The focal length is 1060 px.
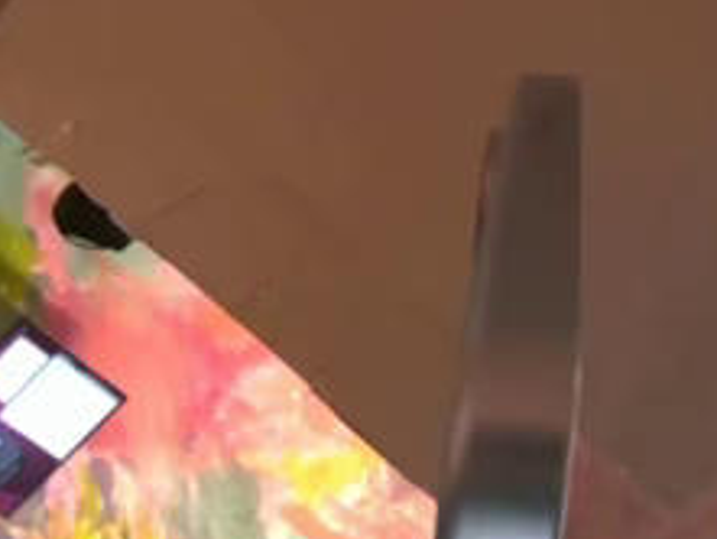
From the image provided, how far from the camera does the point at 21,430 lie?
2526 millimetres

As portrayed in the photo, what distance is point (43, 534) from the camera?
2857 mm

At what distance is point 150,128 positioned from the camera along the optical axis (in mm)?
931

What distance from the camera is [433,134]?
903 mm

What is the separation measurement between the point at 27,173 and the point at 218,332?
58.7cm

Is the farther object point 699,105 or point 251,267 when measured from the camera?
point 251,267

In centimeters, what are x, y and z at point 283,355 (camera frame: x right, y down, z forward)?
(-7.0, 8.1, 100.4)

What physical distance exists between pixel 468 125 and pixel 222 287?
275mm

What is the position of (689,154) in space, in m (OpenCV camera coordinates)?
(0.280, -0.098, 0.878)

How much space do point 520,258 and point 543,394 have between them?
0.039ft

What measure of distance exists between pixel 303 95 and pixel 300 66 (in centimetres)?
2.5

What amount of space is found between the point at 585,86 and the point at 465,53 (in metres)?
0.104

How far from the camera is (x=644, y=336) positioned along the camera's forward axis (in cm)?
95.1

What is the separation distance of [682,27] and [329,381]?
1.485 feet

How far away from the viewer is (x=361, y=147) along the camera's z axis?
91.6cm

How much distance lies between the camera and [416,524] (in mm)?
2789

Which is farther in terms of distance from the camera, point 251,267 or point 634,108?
point 251,267

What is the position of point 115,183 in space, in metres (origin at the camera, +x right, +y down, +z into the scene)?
(-0.218, -0.078, 0.952)

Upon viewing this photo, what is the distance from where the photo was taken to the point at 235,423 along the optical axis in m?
2.688

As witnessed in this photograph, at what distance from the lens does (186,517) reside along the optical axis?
2813mm
